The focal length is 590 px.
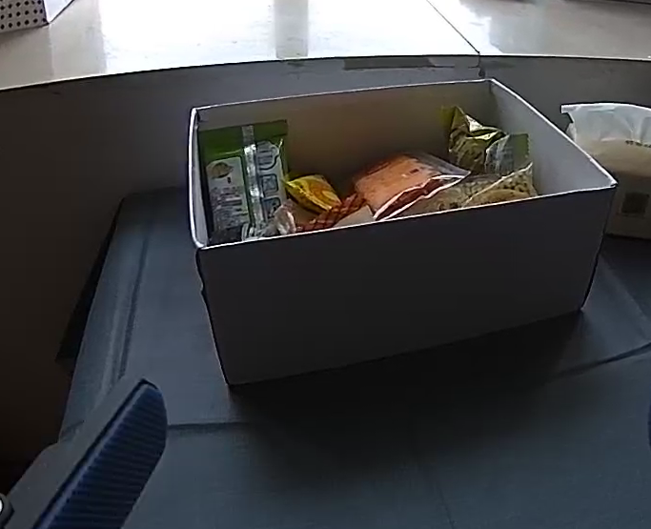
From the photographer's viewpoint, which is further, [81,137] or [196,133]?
[81,137]

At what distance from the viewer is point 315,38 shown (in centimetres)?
60.3

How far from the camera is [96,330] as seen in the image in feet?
1.481

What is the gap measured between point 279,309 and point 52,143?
36.9 centimetres

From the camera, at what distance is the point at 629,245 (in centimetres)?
50.6

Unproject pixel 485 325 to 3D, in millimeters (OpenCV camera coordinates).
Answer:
(118, 47, 426)

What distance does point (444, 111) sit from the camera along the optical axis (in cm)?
49.4

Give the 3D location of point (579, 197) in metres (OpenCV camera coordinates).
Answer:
(0.171, -0.044, 0.370)

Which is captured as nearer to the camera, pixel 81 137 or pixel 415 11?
pixel 81 137

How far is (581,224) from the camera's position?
0.385 meters

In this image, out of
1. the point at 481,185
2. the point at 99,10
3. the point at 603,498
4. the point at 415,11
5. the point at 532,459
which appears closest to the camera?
the point at 603,498

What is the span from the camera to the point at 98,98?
0.549 metres

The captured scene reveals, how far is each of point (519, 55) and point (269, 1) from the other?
0.365 meters

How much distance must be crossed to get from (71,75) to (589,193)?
0.500 metres

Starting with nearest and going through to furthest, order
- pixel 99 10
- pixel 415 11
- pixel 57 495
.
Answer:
pixel 57 495, pixel 415 11, pixel 99 10

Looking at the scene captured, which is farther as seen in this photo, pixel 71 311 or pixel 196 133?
pixel 71 311

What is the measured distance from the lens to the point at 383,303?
384mm

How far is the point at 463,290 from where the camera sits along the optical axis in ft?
1.296

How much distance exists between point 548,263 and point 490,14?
43.5 cm

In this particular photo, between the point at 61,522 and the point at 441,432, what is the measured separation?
1.041 feet

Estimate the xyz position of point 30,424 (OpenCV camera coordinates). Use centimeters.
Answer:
(-48.7, 26.6, 85.1)

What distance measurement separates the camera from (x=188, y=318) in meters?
0.458

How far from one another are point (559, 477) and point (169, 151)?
47.5cm
